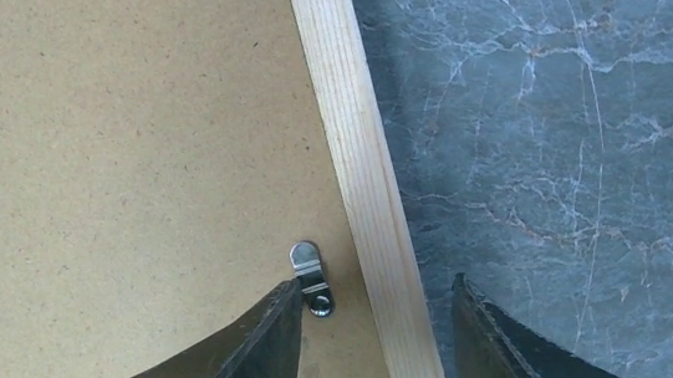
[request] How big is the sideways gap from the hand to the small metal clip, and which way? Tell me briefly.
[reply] 2.1cm left or so.
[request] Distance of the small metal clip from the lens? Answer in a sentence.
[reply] That's 16.0cm.
